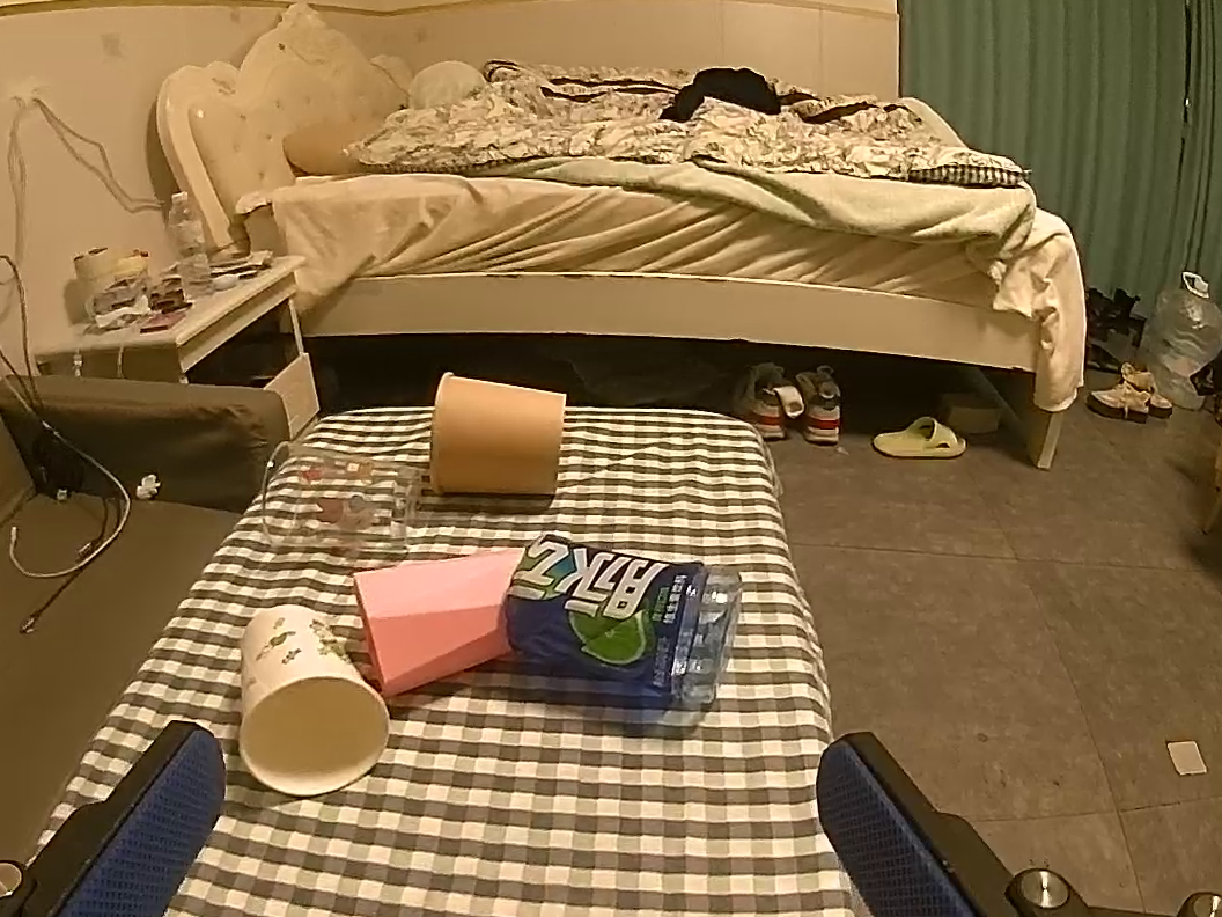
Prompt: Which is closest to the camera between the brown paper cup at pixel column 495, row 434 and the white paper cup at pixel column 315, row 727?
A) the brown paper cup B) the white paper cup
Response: B) the white paper cup

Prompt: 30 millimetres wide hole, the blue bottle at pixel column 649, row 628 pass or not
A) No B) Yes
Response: A) No

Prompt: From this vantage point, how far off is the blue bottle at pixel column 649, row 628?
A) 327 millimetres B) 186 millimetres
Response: A) 327 millimetres

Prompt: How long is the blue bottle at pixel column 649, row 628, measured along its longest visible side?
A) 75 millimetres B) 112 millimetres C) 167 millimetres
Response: B) 112 millimetres

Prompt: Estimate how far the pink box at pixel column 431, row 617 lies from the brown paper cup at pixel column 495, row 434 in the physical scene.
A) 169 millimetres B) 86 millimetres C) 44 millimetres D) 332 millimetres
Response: A) 169 millimetres

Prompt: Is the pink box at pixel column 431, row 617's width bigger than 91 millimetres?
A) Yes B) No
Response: B) No

